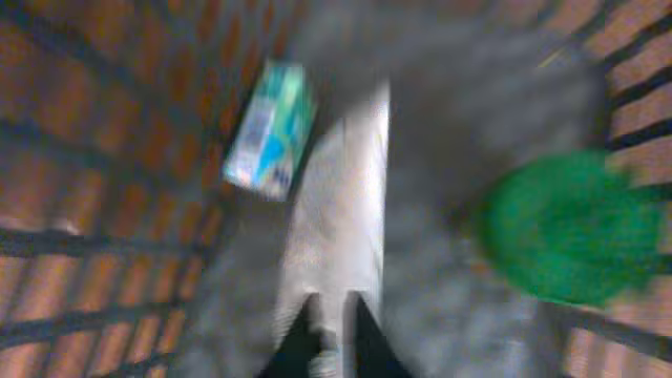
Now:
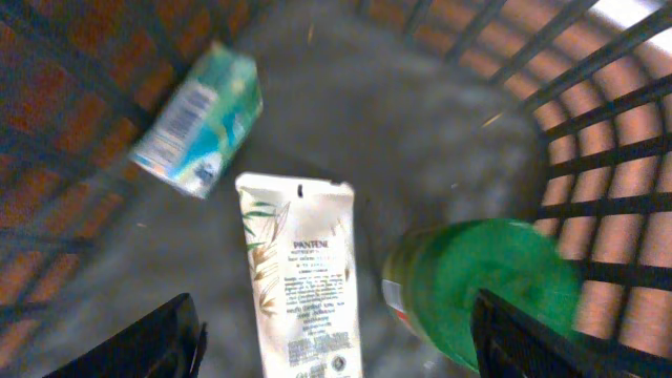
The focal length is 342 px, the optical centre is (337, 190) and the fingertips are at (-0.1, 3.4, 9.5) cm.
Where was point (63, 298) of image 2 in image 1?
[197, 295]
